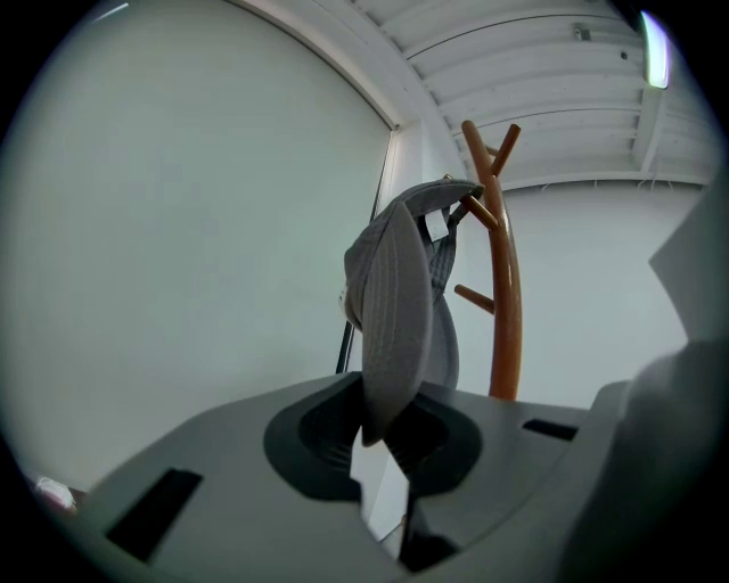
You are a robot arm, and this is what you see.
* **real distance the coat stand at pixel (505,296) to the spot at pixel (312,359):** 0.532 m.
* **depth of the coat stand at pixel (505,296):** 0.163 m.
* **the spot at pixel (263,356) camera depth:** 0.410 m.
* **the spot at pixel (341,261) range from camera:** 0.615 m.
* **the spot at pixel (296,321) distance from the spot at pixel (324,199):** 0.428 m.
